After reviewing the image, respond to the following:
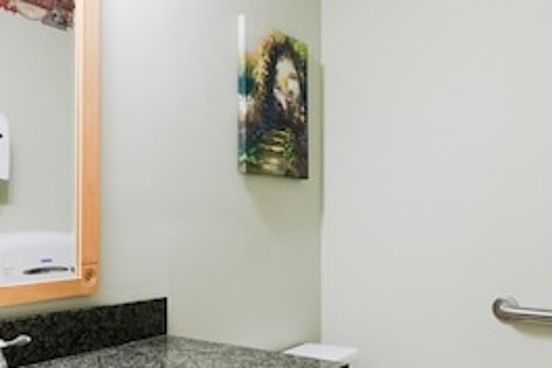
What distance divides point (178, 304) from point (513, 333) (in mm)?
1130

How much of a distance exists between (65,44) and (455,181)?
137cm

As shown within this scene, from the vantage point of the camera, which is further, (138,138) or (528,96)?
(528,96)

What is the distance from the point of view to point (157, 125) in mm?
1585

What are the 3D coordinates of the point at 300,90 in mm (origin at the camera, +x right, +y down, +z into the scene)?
(88, -341, 2135)

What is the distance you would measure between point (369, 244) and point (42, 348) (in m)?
1.33

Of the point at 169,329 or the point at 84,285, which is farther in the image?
the point at 169,329

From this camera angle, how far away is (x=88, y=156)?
4.49ft

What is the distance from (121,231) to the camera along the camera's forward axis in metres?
1.47

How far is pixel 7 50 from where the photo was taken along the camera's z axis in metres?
1.25

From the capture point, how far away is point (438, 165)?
2.08 metres

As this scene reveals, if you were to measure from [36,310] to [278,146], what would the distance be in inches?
39.8

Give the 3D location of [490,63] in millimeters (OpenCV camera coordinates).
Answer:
(730, -406, 2001)

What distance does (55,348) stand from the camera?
1.25m

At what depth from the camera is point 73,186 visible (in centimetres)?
135

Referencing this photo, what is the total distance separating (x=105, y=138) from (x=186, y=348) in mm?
573

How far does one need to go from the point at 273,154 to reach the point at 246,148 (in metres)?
0.15

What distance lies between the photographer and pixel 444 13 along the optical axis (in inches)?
82.8

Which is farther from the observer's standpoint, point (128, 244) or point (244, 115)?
point (244, 115)

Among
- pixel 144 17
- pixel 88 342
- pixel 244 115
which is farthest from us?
pixel 244 115

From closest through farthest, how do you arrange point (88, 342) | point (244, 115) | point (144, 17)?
point (88, 342) < point (144, 17) < point (244, 115)

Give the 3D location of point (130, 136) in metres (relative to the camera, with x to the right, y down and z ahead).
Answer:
(-0.39, -0.12, 1.51)

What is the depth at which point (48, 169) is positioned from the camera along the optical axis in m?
1.30
